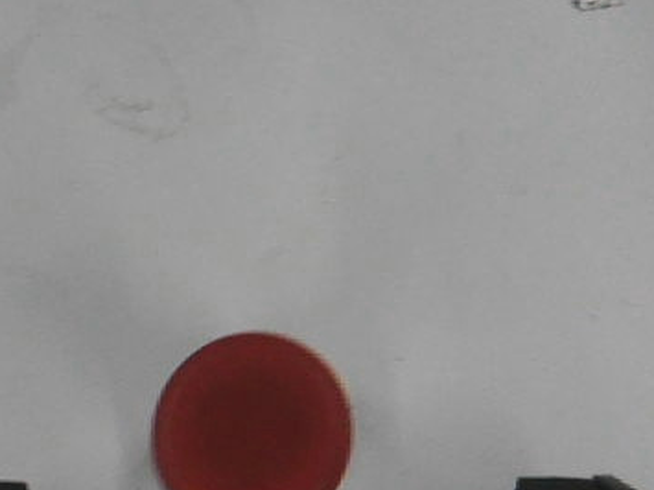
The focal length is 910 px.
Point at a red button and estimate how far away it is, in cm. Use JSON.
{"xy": [253, 433], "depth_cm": 17.4}
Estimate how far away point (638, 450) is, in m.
0.253
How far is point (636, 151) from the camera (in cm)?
27.6
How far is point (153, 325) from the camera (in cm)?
25.7
